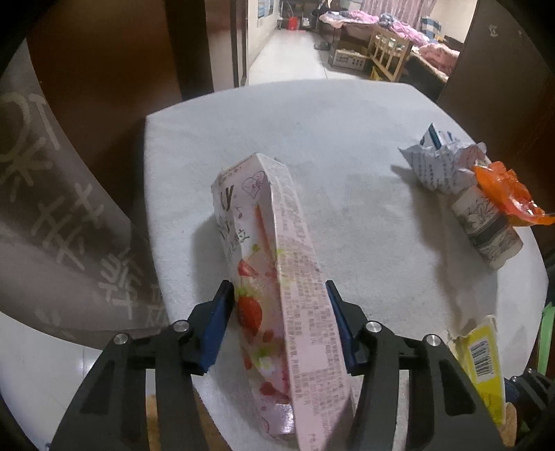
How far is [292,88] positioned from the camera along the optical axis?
25.5cm

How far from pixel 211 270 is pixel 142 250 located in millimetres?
126

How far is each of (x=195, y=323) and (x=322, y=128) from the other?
220mm

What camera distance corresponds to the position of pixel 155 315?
213mm

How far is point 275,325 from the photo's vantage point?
0.077 meters

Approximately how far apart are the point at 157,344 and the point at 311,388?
0.189ft

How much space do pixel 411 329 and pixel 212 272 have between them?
0.489ft

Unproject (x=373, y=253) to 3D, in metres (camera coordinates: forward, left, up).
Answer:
(0.147, -0.071, -0.015)

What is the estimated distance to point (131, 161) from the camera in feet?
0.701

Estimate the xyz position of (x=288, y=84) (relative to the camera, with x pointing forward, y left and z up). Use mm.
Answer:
(261, -15, 223)

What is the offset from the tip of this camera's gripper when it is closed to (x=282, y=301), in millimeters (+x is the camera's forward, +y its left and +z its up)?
(-56, -2, 10)

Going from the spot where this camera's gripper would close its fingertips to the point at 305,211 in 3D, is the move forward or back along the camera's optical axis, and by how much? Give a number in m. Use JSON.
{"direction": "forward", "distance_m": 0.030}

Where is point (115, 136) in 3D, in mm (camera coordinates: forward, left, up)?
(170, 185, 111)

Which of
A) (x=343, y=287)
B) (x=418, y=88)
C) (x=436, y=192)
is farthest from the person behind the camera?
(x=418, y=88)

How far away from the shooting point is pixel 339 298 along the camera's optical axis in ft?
0.302

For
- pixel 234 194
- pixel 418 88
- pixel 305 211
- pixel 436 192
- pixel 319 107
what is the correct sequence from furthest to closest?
pixel 418 88 > pixel 319 107 > pixel 436 192 > pixel 305 211 > pixel 234 194

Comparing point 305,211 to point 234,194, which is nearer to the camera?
point 234,194

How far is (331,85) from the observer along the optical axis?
272 mm

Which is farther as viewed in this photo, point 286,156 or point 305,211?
point 286,156

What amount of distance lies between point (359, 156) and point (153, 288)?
27.6 centimetres

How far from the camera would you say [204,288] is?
0.426ft

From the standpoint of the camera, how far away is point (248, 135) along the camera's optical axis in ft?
0.648

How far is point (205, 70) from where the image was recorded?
293mm

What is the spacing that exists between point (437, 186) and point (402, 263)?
0.089m

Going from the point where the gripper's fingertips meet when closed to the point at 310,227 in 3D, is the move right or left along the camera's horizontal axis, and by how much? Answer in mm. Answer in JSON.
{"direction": "right", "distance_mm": 24}

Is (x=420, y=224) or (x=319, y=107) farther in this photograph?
(x=319, y=107)

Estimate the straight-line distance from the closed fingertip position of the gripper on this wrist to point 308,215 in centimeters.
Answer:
6.0
